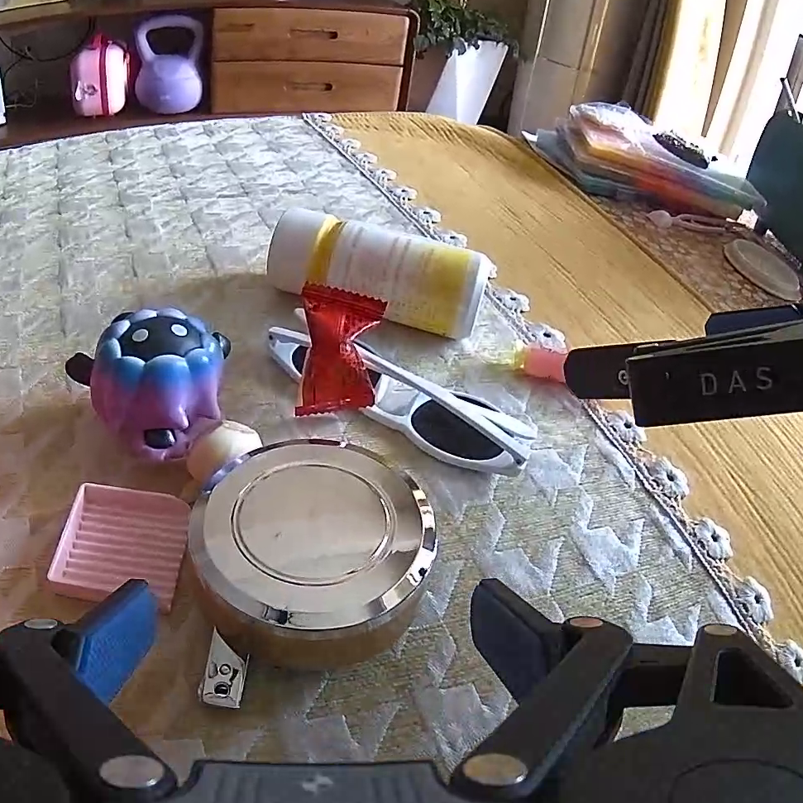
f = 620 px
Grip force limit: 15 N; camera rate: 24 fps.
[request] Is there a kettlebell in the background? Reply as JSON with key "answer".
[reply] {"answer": "yes"}
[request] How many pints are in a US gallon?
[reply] There are 8 pints in a US gallon.
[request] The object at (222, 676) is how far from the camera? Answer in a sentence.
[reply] The object at (222, 676) appears at a camera distance of 178 millimetres.
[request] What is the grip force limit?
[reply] 15 N
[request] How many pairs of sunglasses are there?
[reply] One pair
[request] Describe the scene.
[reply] Several small items, including a squishy-looking animal toy, a shiny round container and a bottle, sit on a patterned cloth over a table. Dark gripper jaws reach in from the bottom edge. Wooden drawers, a potted plant and a curtain are in the background.
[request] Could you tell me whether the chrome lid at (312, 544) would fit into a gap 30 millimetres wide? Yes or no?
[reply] No
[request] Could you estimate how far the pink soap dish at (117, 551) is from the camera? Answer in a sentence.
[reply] The depth of the pink soap dish at (117, 551) is 202 millimetres.
